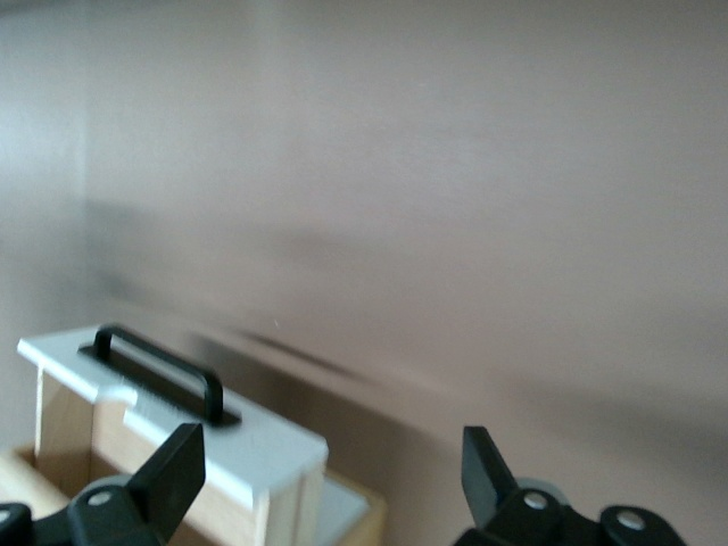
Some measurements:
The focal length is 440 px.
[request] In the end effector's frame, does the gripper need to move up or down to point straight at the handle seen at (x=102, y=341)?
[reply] down
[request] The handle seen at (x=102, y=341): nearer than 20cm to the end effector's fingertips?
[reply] no
